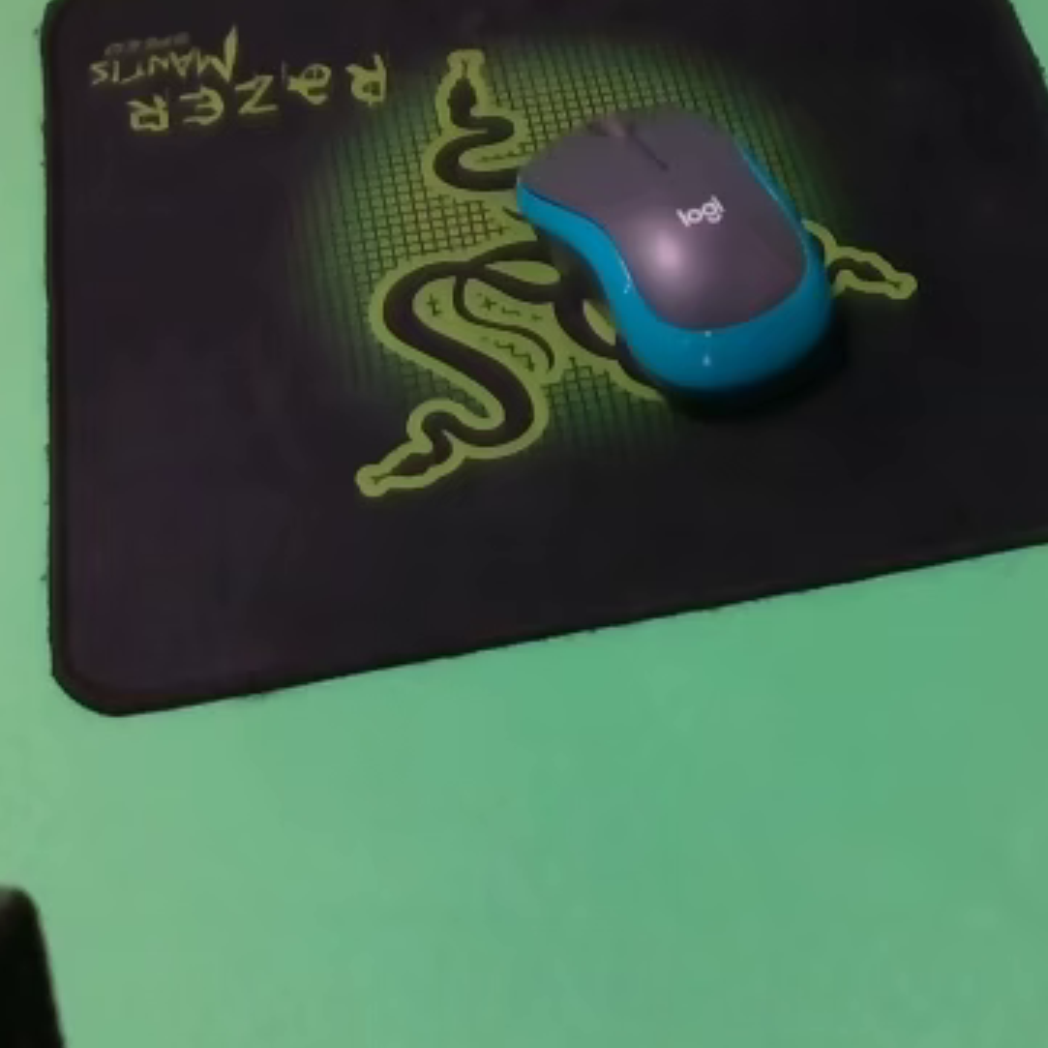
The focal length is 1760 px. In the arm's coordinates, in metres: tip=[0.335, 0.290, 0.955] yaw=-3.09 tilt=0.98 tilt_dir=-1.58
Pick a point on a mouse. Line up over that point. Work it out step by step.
Mouse: pixel (677, 251)
Spot straight below the gripper: below the picture
Error right in the picture ~ 0.006 m
Error up in the picture ~ 0.247 m
Picture right, in the arm's axes = (cos(yaw), sin(yaw)) = (cos(-3.09), sin(-3.09)) = (-0.999, -0.052)
Picture up, in the arm's axes = (-sin(yaw), cos(yaw)) = (0.052, -0.999)
Move = error right * picture right + error up * picture up = 0.006 * (-0.999, -0.052) + 0.247 * (0.052, -0.999) = (0.007, -0.247) m
Goal = tip + move = (0.335, 0.290) + (0.007, -0.247) = (0.342, 0.043) m
Distance to move = sqrt(0.007**2 + (-0.247)**2) = 0.247 m
Lined up before the move (within 0.02 m)? 0.247 >= 0.02, so no
